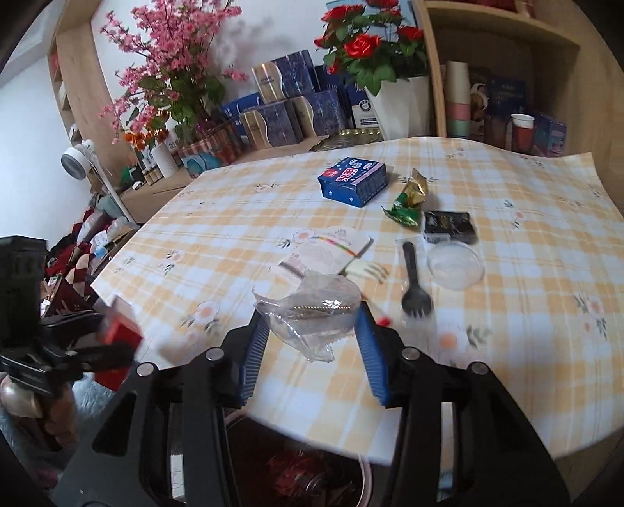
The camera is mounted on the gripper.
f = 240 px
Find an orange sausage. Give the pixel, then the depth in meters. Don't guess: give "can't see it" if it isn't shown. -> can't see it
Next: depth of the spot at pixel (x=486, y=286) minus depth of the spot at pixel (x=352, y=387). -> 0.028 m
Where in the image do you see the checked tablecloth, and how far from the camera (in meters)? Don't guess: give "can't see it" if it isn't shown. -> (x=507, y=351), 0.145 m
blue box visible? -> yes
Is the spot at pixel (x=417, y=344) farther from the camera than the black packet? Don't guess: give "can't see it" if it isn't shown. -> no
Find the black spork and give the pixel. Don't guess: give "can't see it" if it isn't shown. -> (x=415, y=284)
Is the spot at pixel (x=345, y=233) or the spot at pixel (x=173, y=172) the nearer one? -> the spot at pixel (x=345, y=233)
